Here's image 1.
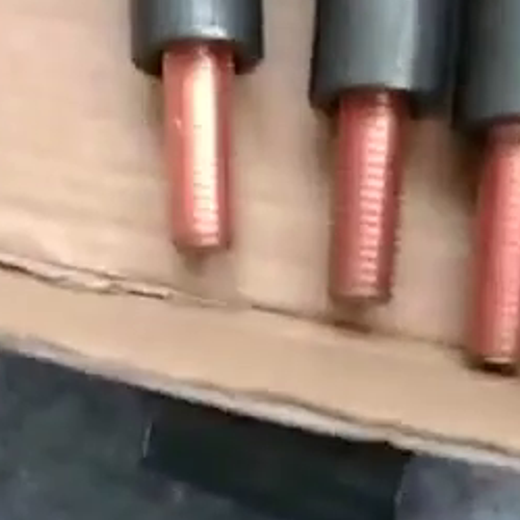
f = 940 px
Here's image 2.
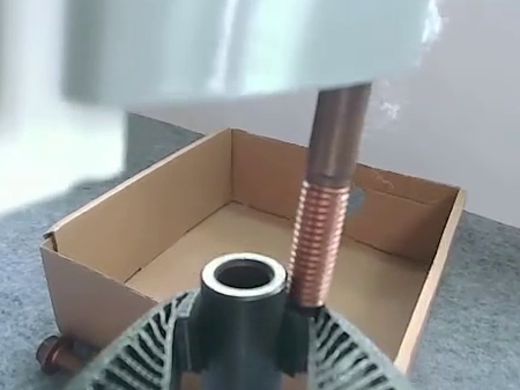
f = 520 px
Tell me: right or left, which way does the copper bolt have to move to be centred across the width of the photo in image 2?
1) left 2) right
2) right
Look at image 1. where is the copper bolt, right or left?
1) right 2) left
1) right
